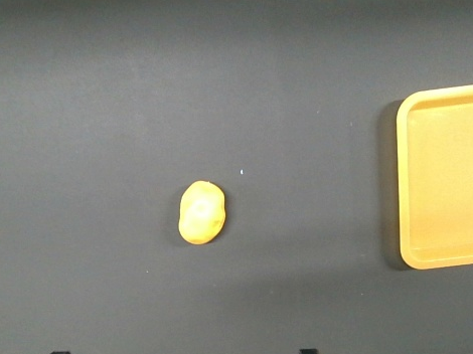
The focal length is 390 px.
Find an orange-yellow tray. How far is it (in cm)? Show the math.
Pixel: (464, 136)
Endpoints: (462, 86), (468, 262)
Apparent span = sqrt((468 - 462)^2 + (262 - 86)^2) = 176 px
Real span ≈ 26.2 cm
Depth = focal length * real span / apparent span = 390 * 26.2 / 176 = 58.1 cm
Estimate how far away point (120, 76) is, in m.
0.575
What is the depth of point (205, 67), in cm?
57.3
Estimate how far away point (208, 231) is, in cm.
56.8
